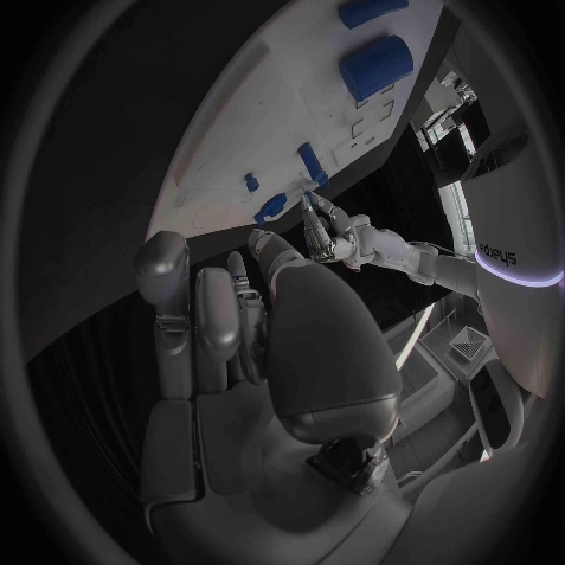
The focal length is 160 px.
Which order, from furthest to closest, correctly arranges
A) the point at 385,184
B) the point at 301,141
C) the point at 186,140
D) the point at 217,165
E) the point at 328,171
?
the point at 385,184 > the point at 328,171 > the point at 301,141 > the point at 217,165 > the point at 186,140

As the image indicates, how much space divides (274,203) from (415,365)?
260.8 centimetres

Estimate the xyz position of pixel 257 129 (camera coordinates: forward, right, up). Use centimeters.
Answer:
(10.2, -1.9, 9.6)

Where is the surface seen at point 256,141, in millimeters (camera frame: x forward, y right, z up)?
(114, -21, 95)

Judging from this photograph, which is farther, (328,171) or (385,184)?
(385,184)

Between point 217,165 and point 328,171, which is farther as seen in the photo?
point 328,171

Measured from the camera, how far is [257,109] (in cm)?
8.4

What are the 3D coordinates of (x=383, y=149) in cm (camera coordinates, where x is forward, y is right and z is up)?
(37.1, 31.3, 32.7)

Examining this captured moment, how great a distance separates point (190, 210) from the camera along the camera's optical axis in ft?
0.534

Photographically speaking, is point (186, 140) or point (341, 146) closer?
point (186, 140)

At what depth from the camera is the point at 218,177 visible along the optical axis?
12.6 cm

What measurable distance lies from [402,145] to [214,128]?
5.327 ft

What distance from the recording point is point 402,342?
2.042 m

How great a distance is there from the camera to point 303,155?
16.0cm

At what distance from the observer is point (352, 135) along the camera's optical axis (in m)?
0.170

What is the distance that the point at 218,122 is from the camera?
76mm

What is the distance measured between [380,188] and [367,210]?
200 mm

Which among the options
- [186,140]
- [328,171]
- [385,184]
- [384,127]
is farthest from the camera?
[385,184]

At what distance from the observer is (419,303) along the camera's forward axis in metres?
1.123

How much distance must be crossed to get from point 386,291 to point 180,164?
4.733 ft

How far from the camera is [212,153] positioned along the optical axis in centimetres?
9.7

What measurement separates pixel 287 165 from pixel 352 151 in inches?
6.92

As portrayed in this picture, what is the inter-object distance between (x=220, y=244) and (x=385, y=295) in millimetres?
1314
